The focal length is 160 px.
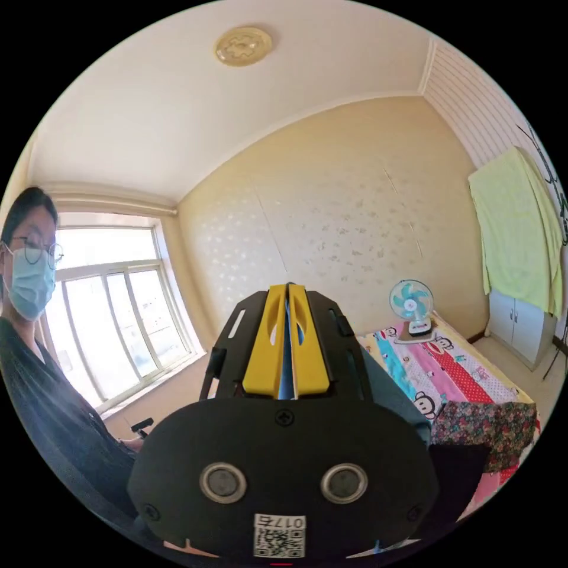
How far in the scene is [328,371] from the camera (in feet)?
0.207

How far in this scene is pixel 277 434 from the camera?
4.0 centimetres

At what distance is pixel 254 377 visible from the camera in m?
0.062

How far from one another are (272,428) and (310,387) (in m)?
0.023

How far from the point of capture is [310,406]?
0.047m

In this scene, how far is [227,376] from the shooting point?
62 mm

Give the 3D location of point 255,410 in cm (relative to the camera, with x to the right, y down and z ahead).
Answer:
(-1.0, 4.0, 4.6)

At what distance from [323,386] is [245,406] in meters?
0.031

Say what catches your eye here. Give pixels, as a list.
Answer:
- jeans (393, 390)
- floral garment (491, 426)

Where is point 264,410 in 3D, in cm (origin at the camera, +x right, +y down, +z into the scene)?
(-0.6, 4.0, 4.6)

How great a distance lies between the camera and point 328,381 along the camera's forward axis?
0.199 ft

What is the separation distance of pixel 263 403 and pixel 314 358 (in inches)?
1.18

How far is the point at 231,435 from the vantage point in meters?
0.039

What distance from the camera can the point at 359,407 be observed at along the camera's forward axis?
0.148ft
